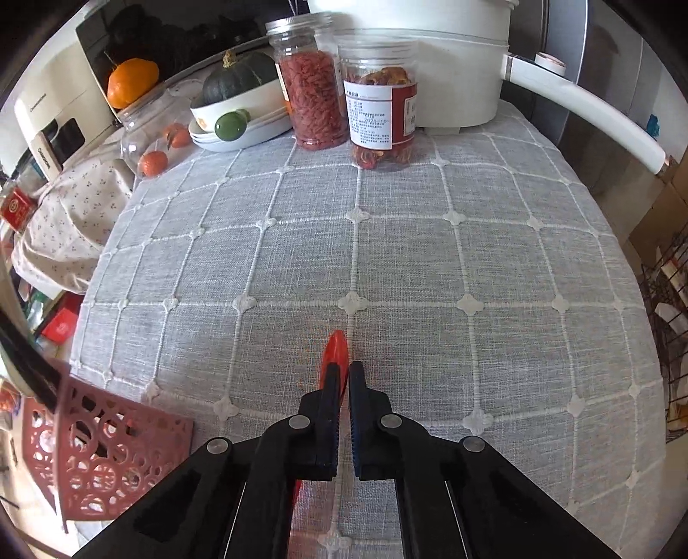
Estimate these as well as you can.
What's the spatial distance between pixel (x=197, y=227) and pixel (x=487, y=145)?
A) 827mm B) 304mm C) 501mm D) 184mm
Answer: B
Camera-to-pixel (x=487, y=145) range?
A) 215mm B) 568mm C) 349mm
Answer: A
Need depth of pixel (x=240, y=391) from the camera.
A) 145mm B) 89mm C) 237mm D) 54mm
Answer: A
